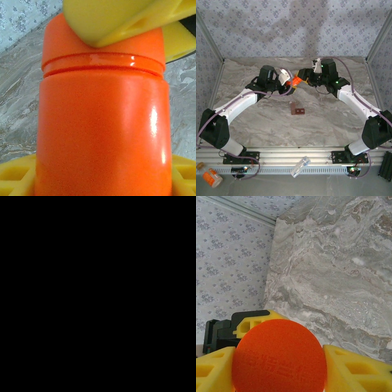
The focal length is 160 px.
Up or down in image to aim the gripper at the round orange cap near 279,351 = up
